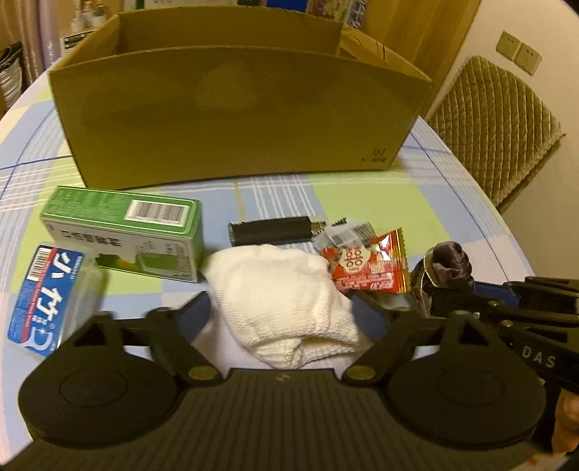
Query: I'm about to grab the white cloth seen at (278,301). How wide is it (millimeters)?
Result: 64 mm
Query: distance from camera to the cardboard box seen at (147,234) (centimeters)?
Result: 13.9 cm
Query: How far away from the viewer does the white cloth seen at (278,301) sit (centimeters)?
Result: 13.9 cm
